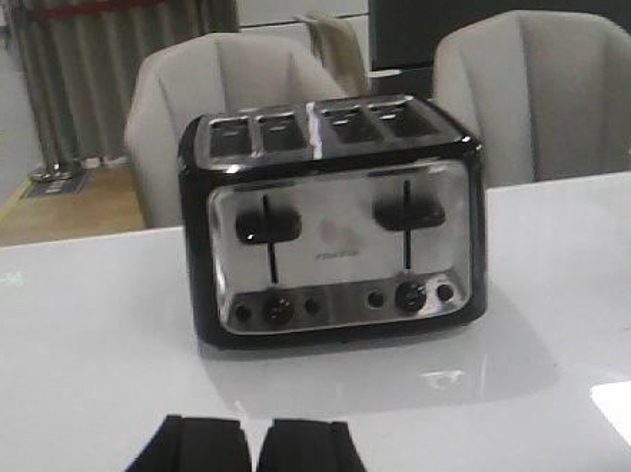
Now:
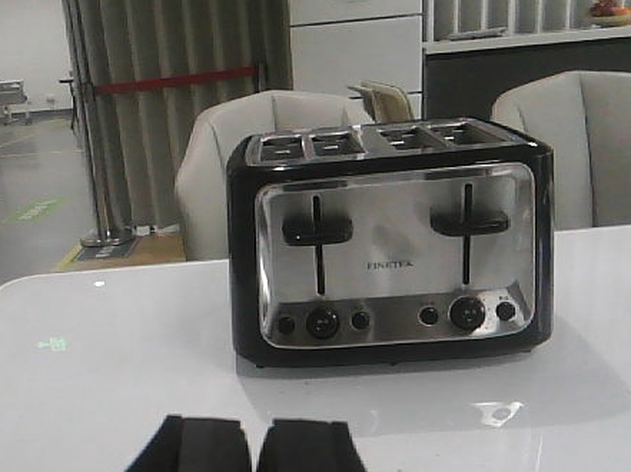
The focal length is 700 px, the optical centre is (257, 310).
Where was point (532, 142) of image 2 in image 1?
[465, 136]
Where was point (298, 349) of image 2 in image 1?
[255, 335]
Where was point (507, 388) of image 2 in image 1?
[449, 361]
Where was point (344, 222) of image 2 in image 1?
[292, 218]
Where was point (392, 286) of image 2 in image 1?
[340, 274]
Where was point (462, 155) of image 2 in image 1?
[401, 153]
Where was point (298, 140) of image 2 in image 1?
[245, 123]
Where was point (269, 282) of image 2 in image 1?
[225, 275]
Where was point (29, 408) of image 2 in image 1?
[5, 400]
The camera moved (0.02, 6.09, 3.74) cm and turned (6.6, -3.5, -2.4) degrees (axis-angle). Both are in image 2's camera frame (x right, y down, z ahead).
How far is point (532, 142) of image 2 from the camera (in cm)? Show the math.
Match in image 1: (465, 136)
Lens distortion: small
With the camera's turn undone = (465, 136) rotated by (-6.6, 3.5, 2.4) degrees = (513, 227)
Parallax in y = 227 - 142 = 85 px
Pixels from centre = 227 - 310 = -83 px
Depth = (focal length * move down - pixels from centre * move ahead) / parallax = (700 * 6.09 - (-83) * 3.74) / 85 = (4263 - (-310.42)) / 85 = 4573.42 / 85 = 53.8 cm
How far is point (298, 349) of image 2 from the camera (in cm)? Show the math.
Match in image 1: (255, 335)
Lens distortion: small
With the camera's turn undone = (255, 335) rotated by (-6.6, 3.5, 2.4) degrees = (295, 417)
Parallax in y = 417 - 349 = 68 px
Pixels from centre = 417 - 310 = 107 px
Depth = (focal length * move down - pixels from centre * move ahead) / parallax = (700 * 6.09 - 107 * 3.74) / 68 = (4263 - 400.18) / 68 = 3862.82 / 68 = 56.8 cm
